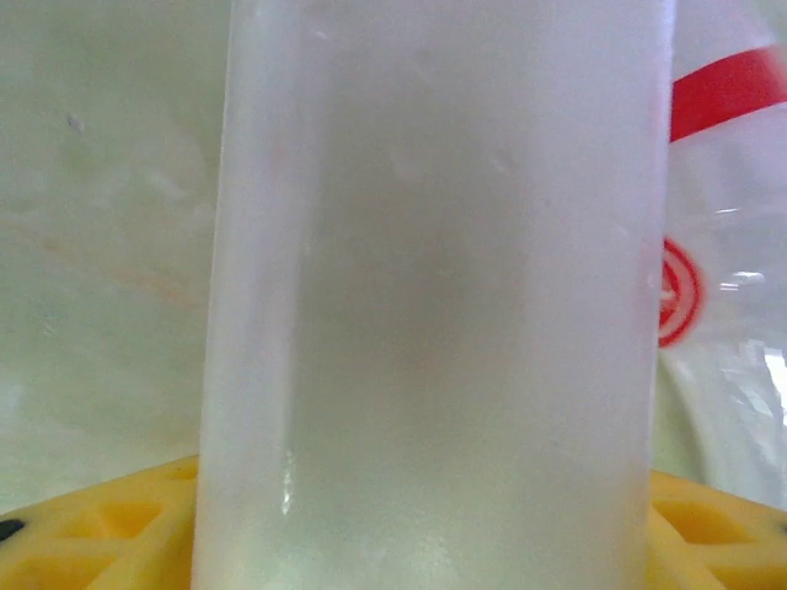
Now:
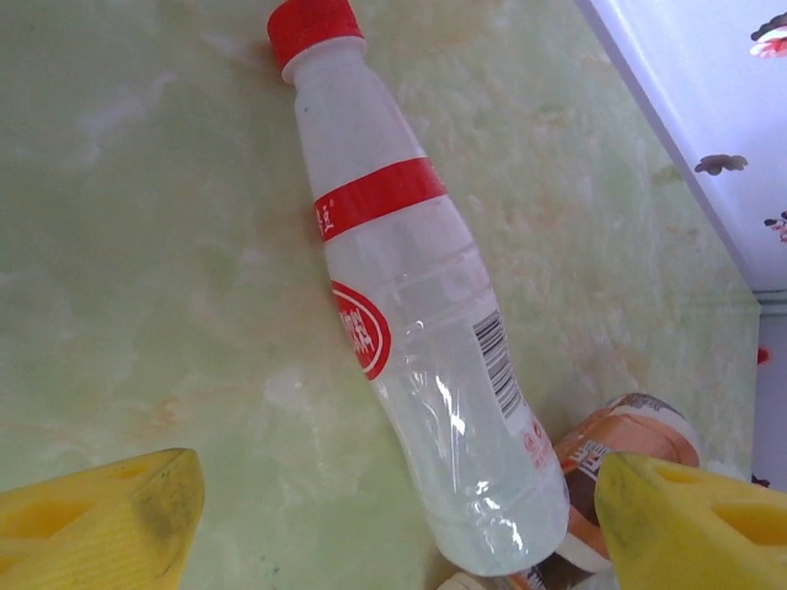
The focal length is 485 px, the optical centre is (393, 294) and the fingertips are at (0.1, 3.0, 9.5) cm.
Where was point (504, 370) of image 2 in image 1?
out of view
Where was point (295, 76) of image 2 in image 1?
out of view
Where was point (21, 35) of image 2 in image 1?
out of view
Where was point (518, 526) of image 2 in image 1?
out of view
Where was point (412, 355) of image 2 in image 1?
[745, 321]
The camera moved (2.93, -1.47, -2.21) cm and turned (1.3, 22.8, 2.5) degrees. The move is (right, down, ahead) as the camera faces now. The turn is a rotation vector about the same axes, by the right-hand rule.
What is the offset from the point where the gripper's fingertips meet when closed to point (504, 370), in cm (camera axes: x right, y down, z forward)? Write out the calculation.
In image 1: out of view, so can't triangulate
Depth by eye ≈ 17.1 cm
Right of the camera = (x - centre x) × depth / focal length = (504 - 393) × 17.1 / 485 = 3.9 cm
Down from the camera = (y - centre y) × depth / focal length = (370 - 294) × 17.1 / 485 = 2.7 cm
Offset = (right, down, depth) - fingertips = (3.9, 2.7, 17.1) - (0.1, 3.0, 9.5) = (3.8, -0.3, 7.6) cm
Between the fingers? no
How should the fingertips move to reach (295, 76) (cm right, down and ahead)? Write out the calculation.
In image 1: out of view, so can't triangulate
Depth by eye ≈ 16.1 cm
Right of the camera = (x - centre x) × depth / focal length = (295 - 393) × 16.1 / 485 = -3.3 cm
Down from the camera = (y - centre y) × depth / focal length = (76 - 294) × 16.1 / 485 = -7.2 cm
Offset = (right, down, depth) - fingertips = (-3.3, -7.2, 16.1) - (0.1, 3.0, 9.5) = (-3.4, -10.2, 6.6) cm
Between the fingers? no
